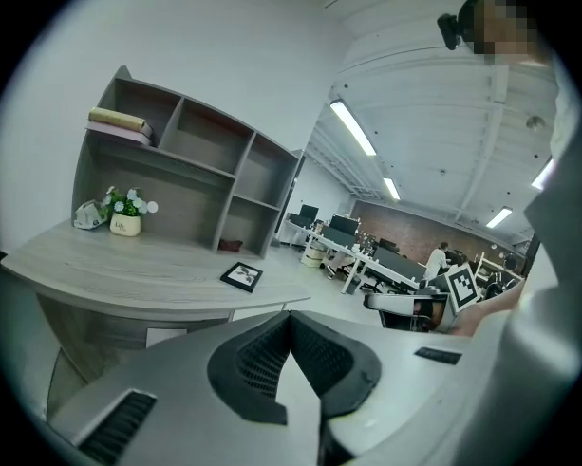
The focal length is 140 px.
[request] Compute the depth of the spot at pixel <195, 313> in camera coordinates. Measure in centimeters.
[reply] 28.6cm.
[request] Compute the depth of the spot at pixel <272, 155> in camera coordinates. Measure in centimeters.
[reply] 72.3cm.
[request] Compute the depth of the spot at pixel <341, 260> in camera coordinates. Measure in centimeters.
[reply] 304.5cm.
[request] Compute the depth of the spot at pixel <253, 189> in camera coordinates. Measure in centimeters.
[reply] 73.0cm.
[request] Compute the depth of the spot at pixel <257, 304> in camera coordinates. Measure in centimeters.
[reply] 39.1cm.
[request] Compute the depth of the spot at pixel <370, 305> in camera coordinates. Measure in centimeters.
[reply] 19.0cm.
